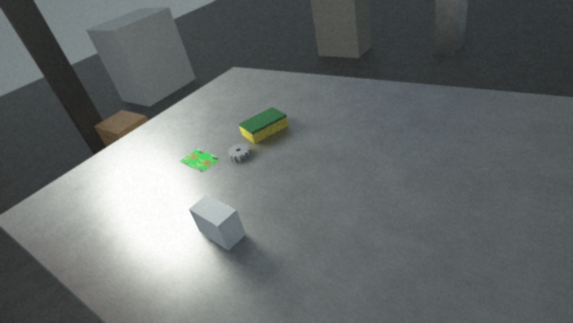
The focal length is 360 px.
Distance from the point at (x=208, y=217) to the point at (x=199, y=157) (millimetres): 274
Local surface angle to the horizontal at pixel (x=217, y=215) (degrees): 0
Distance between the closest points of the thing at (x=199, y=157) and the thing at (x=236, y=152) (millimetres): 18
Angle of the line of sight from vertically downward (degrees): 55
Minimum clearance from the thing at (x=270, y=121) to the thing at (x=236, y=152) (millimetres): 18
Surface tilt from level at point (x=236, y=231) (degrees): 90
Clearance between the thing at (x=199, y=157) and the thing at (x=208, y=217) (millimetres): 152
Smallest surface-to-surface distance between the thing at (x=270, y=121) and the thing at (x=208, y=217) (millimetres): 221
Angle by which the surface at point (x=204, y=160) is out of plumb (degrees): 90
